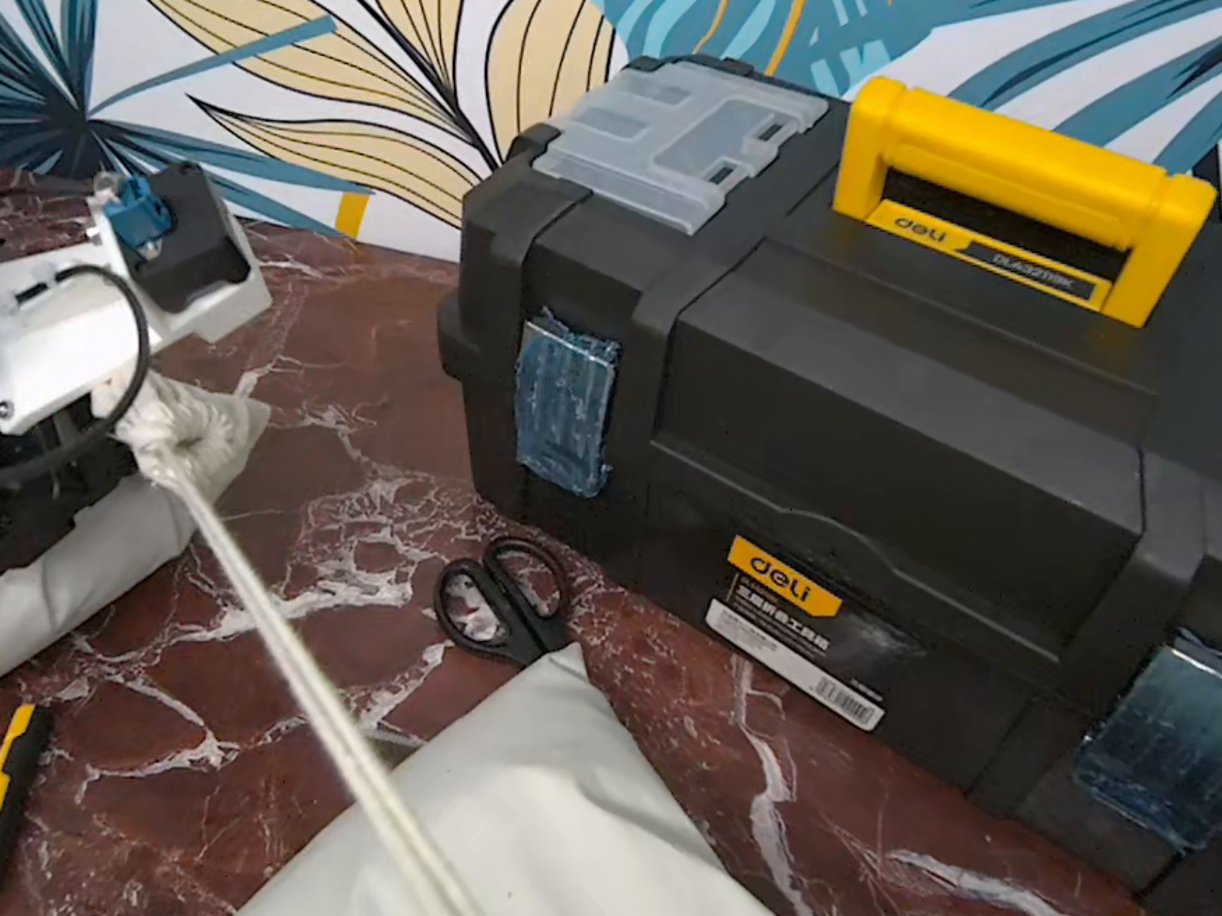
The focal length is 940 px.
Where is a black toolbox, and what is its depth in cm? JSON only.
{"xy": [1183, 566], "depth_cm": 29.0}
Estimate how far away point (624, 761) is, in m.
0.351
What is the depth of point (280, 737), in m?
0.424
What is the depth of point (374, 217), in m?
0.687
